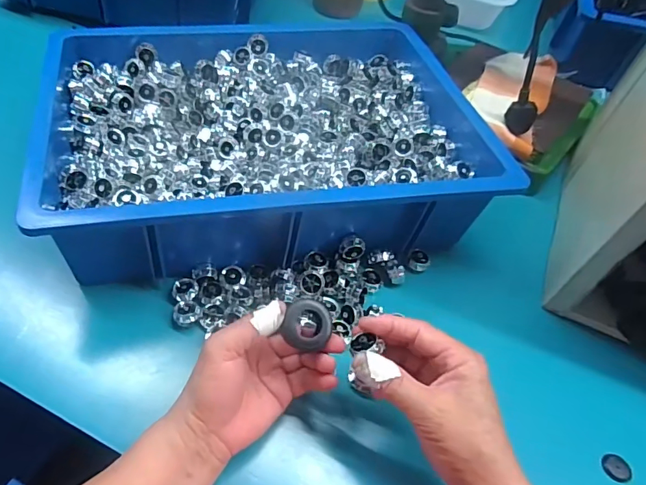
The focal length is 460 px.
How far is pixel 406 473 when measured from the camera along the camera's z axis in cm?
36.8

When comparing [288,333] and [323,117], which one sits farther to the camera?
[323,117]

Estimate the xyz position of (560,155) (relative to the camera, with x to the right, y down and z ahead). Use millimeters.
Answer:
(296, -110, 634)

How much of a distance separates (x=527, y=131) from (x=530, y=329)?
0.244 metres

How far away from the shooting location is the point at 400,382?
314 mm

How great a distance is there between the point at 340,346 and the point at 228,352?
8.5cm

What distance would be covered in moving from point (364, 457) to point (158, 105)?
42.1cm

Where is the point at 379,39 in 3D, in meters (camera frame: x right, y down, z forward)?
(0.071, -0.272, 0.634)

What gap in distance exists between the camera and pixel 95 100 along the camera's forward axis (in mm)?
469

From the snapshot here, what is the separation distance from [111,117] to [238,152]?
144mm

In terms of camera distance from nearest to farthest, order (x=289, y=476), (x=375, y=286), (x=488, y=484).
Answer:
(x=488, y=484)
(x=289, y=476)
(x=375, y=286)

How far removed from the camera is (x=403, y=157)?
540mm

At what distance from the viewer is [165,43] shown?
0.551m

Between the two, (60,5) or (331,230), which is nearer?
(331,230)

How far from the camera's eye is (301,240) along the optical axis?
0.470 m

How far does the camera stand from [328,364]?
340 millimetres

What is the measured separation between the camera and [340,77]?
622 mm

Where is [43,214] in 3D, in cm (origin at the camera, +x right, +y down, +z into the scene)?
(-22.0, -2.2, 33.3)

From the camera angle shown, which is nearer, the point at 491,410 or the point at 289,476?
the point at 491,410

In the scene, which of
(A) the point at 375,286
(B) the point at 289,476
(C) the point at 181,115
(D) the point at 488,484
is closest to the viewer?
(D) the point at 488,484

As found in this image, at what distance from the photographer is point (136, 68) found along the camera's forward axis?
514 mm

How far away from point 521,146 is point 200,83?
398mm
